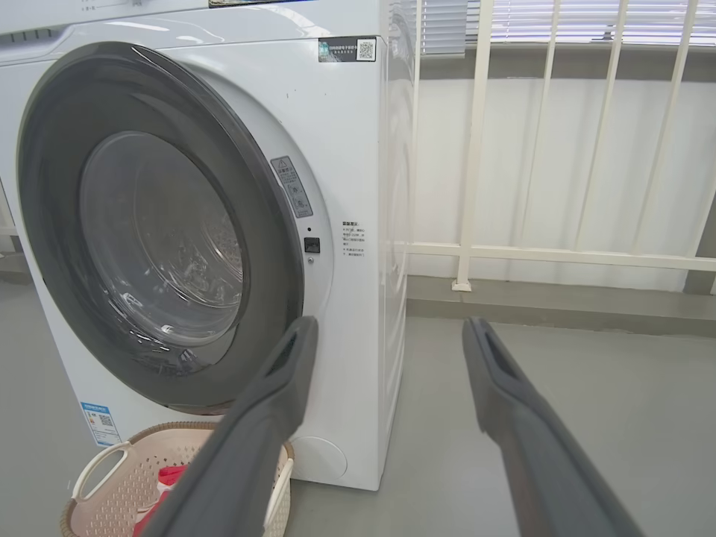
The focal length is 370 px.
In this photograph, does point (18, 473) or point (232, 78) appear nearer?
point (232, 78)

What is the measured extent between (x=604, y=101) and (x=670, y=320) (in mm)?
754

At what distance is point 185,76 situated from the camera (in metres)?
0.41

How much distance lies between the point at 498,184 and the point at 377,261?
1.09 metres

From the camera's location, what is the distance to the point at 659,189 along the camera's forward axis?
129.7cm

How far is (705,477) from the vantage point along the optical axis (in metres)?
0.63

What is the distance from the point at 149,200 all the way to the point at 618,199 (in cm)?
147.0

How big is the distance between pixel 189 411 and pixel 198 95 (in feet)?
1.55

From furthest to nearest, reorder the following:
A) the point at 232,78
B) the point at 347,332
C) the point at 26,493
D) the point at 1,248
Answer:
the point at 1,248 → the point at 26,493 → the point at 347,332 → the point at 232,78

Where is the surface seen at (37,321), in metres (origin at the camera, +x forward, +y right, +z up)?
(1.408, -1.212, -0.200)

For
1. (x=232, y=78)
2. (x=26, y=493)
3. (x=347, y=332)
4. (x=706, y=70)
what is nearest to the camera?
(x=232, y=78)

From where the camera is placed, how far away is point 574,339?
1.16 meters

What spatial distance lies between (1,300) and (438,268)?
6.168 ft

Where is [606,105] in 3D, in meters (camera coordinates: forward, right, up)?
(1.147, 0.787, 0.518)

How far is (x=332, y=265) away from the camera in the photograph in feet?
1.71

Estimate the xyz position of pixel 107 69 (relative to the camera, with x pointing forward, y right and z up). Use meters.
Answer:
(0.442, -0.286, 0.226)

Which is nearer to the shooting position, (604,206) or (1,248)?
(604,206)

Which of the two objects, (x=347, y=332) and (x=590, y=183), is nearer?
(x=347, y=332)

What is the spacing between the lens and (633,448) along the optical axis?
717mm

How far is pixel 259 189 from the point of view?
442 millimetres

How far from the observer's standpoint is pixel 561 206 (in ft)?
4.47

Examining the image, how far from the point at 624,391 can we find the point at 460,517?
61.4 centimetres

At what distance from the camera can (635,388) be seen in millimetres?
906
